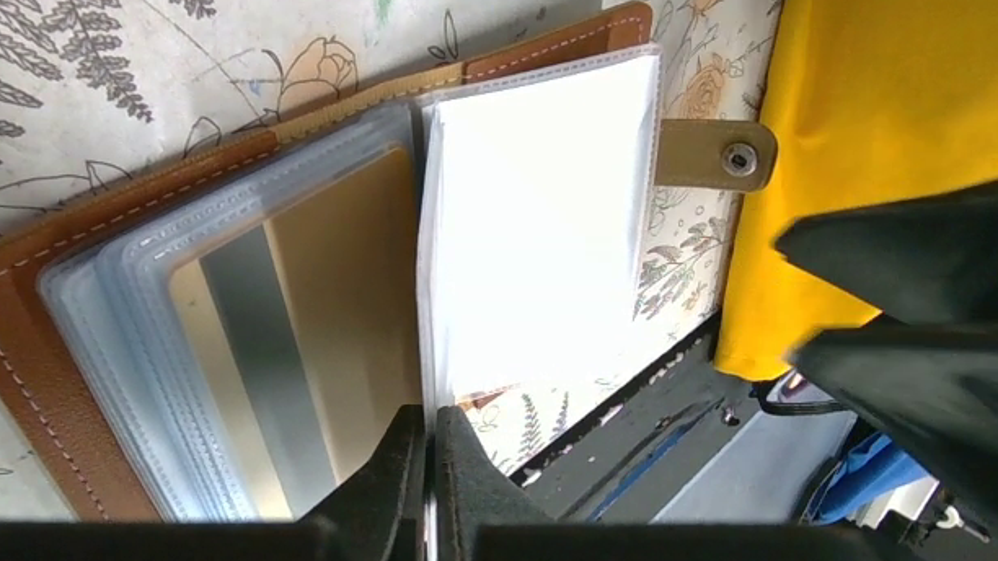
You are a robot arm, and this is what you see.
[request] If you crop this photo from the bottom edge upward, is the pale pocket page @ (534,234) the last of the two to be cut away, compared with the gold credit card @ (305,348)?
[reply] Yes.
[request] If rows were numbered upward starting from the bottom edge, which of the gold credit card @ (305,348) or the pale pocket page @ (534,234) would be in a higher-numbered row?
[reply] The pale pocket page.
